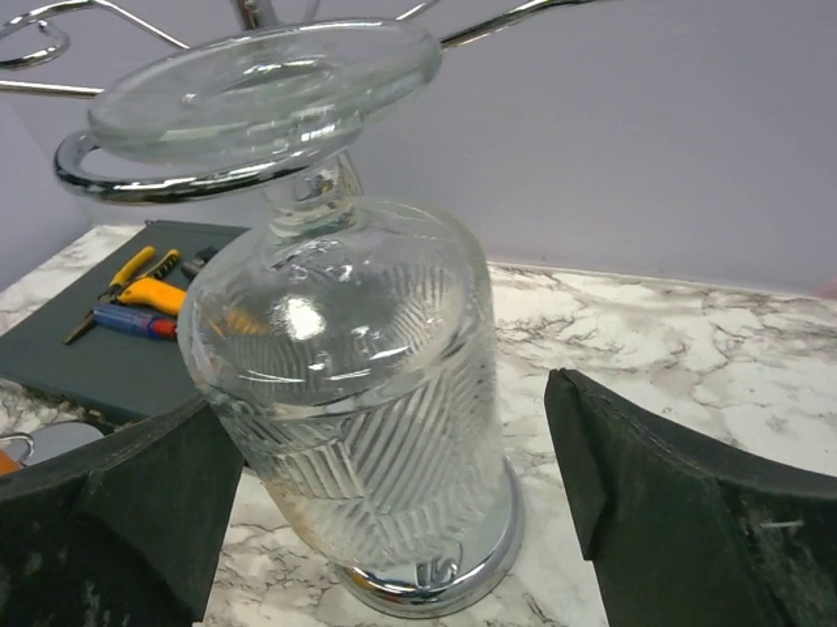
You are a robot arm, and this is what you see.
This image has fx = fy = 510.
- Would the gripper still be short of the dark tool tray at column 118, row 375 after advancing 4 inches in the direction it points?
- yes
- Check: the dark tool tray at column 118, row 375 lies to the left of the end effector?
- yes
